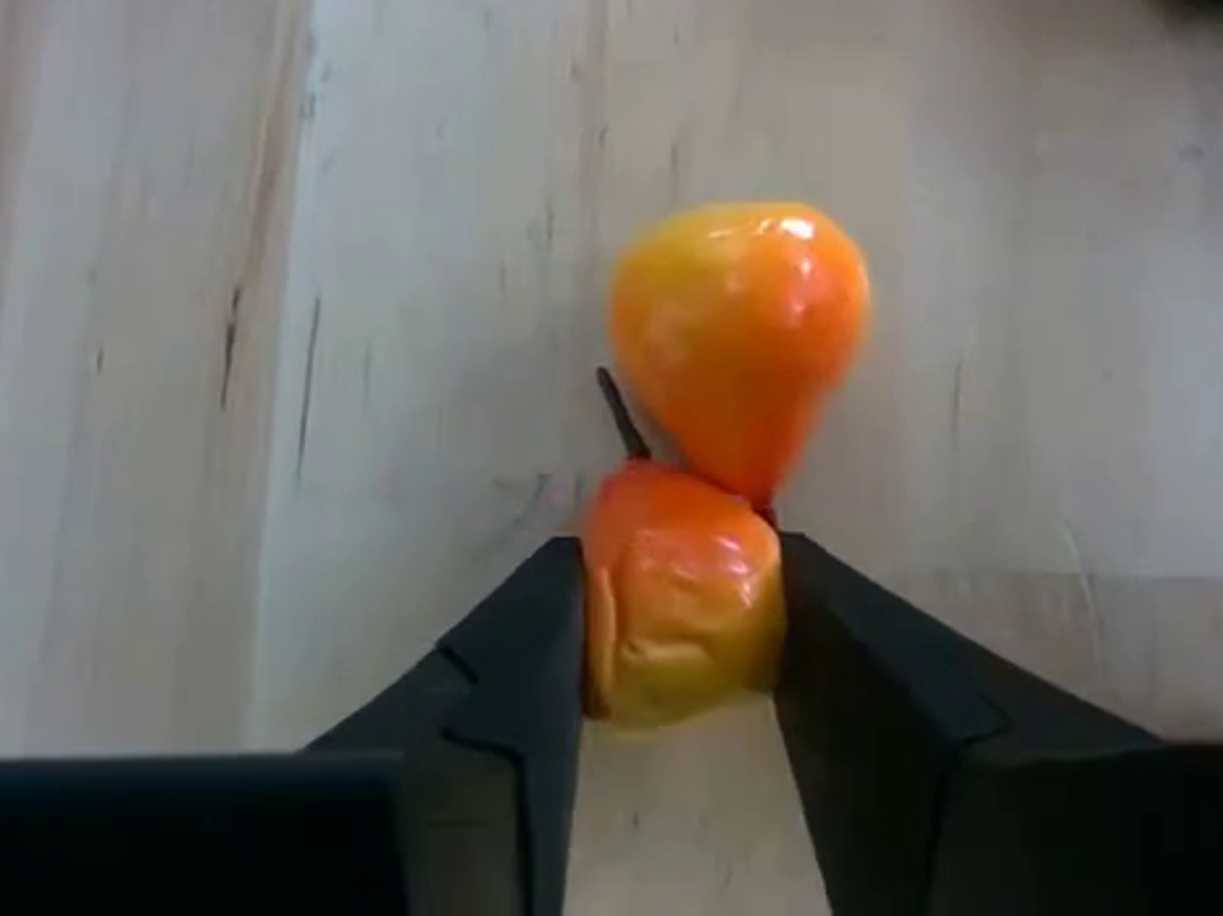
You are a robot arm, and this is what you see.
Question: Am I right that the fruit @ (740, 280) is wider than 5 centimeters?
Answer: No

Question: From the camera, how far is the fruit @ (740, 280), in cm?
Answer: Looking through the camera, the fruit @ (740, 280) is about 9.4 centimeters away.

